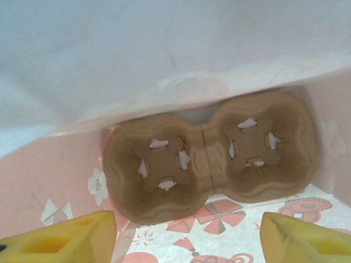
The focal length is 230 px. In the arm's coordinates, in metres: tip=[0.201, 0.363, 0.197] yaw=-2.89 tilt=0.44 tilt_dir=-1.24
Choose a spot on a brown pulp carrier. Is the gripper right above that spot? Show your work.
Brown pulp carrier: at (210, 155)
Spot straight below the gripper: (193, 169)
Gap right in the picture: about 0.017 m
Gap up in the picture: about 0.015 m
Picture right, in the arm's axes = (cos(yaw), sin(yaw)) = (cos(-2.89), sin(-2.89)) = (-0.969, -0.249)
Picture up, in the arm's axes = (-sin(yaw), cos(yaw)) = (0.249, -0.969)
Move = gap right * picture right + gap up * picture up = 0.017 * (-0.969, -0.249) + 0.015 * (0.249, -0.969) = (-0.013, -0.019) m
Goal = tip + move = (0.201, 0.363) + (-0.013, -0.019) = (0.188, 0.344) m
Length of the move = sqrt((-0.013)^2 + (-0.019)^2) = 0.023 m
Lined up (within 0.02 m)? 0.023 >= 0.02, so no
